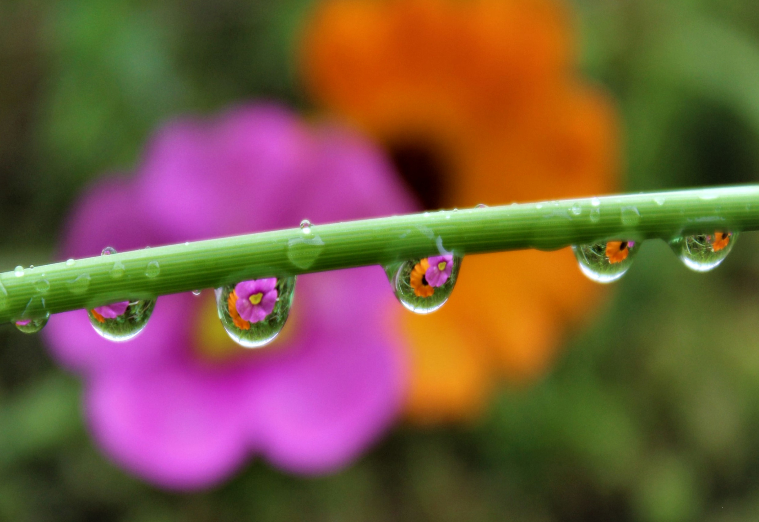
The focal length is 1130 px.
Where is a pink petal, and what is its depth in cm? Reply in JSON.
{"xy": [170, 423], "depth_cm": 11.7}
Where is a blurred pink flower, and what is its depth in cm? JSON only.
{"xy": [181, 344], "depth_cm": 12.3}
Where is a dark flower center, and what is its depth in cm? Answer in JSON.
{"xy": [421, 171], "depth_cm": 13.6}
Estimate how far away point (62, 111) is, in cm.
14.1
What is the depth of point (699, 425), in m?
0.136
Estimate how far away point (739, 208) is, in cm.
6.5
